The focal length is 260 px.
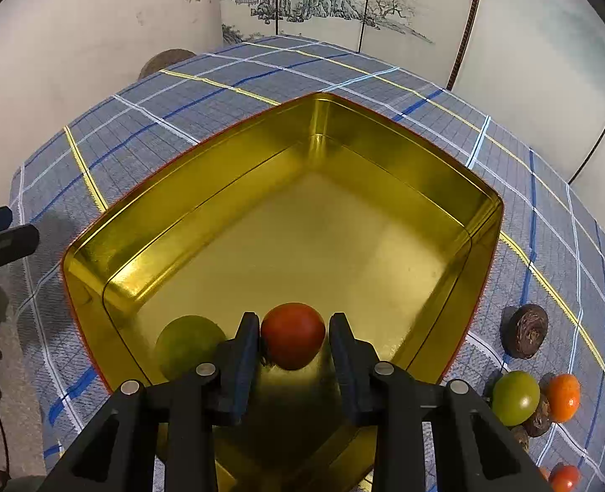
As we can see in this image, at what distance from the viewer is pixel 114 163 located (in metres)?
0.210

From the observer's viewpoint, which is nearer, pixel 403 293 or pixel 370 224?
pixel 403 293

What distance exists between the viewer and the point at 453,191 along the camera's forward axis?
0.173 metres

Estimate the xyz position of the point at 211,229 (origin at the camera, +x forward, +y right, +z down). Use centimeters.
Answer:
(16.8, -6.2, -1.2)

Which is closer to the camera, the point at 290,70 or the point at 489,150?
the point at 489,150

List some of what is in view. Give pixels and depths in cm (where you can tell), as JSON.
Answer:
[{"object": "small red tomato", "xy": [564, 480]}, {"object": "round green tomato", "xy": [186, 345], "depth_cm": 9.9}, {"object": "bright orange fruit", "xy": [563, 397]}, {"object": "bigger dark brown round fruit", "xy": [525, 331]}, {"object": "round red tomato", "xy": [293, 335], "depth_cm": 9.9}, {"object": "blue-grey plaid tablecloth", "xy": [136, 129], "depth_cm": 24.4}]

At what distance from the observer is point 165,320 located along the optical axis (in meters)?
0.132

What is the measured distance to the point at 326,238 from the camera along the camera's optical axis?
170 millimetres

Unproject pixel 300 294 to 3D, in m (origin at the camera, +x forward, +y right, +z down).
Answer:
(0.148, -0.001, 0.028)

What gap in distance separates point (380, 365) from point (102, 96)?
173.7 cm

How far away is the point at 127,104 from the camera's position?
29.0 cm

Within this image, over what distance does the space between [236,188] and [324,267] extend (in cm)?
9.1

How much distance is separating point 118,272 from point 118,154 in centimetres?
16.1

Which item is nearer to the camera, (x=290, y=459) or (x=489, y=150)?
(x=290, y=459)

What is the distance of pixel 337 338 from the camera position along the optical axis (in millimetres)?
97

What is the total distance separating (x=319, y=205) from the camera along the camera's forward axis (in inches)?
7.26

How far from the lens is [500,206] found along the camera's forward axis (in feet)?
0.452

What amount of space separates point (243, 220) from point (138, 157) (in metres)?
0.153
